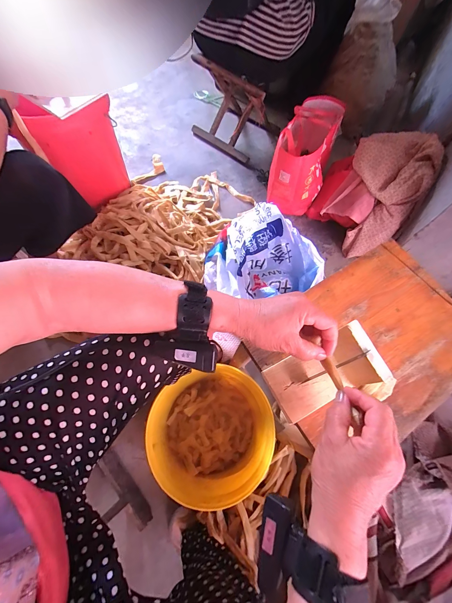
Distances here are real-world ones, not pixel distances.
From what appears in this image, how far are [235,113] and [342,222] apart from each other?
71.9cm

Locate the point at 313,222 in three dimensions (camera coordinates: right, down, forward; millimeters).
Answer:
(335, -304, 968)

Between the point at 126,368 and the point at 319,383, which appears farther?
the point at 319,383

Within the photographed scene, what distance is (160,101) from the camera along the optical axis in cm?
115.7

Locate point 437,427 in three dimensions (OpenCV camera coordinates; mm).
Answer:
(446, 267, 535)

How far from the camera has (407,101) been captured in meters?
1.169

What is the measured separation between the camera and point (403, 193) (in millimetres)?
721

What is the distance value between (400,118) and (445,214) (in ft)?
2.830

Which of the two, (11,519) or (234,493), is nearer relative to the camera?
(11,519)

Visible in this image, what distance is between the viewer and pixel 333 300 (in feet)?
1.335

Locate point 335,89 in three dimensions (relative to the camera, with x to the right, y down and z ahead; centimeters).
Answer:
(46.6, -90.1, 107.7)

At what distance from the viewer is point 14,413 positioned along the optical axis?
297 millimetres

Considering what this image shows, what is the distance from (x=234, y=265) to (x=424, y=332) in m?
0.434

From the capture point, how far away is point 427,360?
1.247 feet

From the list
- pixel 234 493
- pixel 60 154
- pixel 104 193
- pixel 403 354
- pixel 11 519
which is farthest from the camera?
pixel 104 193

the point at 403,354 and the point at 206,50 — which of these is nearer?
the point at 403,354

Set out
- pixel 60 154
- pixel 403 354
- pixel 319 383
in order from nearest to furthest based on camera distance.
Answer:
1. pixel 319 383
2. pixel 403 354
3. pixel 60 154

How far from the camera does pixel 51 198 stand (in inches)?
23.28

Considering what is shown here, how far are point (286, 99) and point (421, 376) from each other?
1252 millimetres

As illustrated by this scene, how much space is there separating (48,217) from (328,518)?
768 millimetres

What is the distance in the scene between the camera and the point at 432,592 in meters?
0.401

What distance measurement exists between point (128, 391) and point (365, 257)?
0.428 m

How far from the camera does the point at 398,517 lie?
1.468 ft
